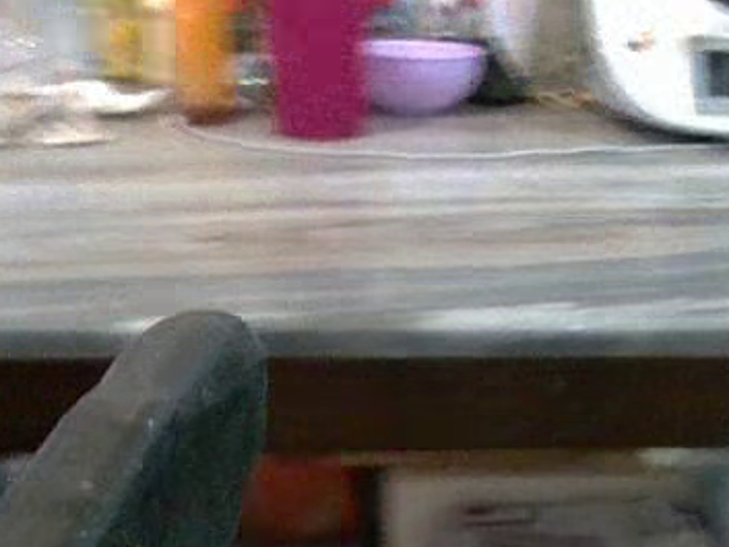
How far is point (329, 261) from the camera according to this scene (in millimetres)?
465

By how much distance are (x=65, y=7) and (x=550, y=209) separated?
59.6 centimetres

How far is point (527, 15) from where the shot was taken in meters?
0.92

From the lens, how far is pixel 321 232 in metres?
0.51

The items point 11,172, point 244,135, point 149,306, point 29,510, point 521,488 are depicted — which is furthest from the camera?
point 521,488

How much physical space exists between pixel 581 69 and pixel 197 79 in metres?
0.40

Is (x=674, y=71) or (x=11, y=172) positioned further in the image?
(x=674, y=71)

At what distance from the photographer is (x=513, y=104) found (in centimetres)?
90.9

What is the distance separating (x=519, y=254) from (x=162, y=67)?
1.717ft

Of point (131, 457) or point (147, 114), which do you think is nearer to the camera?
point (131, 457)

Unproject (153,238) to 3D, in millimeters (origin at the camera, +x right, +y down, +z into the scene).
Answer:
(-115, -19, 492)

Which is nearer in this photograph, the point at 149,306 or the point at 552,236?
the point at 149,306

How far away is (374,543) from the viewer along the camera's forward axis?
1.00 metres

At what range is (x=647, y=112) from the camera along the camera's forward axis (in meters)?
0.76

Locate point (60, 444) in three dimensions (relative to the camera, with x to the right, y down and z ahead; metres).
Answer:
(-0.025, 0.014, 0.073)

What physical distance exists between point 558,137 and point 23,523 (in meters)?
0.75

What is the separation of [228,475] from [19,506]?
1.09 inches

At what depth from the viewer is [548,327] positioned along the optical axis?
390 mm

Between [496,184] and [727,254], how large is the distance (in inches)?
7.42

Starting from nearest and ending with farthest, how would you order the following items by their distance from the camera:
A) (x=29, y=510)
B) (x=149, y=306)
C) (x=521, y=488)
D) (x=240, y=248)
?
(x=29, y=510) → (x=149, y=306) → (x=240, y=248) → (x=521, y=488)

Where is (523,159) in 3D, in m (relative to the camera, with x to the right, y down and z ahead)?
(0.132, -0.094, 0.685)

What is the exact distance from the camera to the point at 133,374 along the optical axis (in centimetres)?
8.3

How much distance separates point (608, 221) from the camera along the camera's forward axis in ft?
1.74
